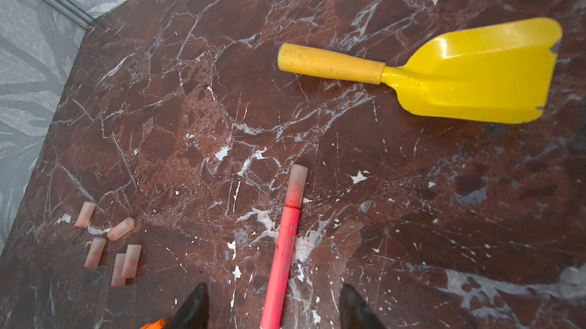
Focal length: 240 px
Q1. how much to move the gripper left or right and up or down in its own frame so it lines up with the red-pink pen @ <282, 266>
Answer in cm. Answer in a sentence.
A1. It's 1.2 cm to the right and 8.0 cm down.

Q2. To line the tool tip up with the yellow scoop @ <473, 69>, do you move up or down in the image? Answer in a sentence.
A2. The gripper should go up.

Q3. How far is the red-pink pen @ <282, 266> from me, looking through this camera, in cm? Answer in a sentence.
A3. The depth is 20.2 cm.

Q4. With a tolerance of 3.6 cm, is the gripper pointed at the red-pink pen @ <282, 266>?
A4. Nope

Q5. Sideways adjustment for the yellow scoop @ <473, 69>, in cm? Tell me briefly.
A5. Looks like 15.2 cm to the right.

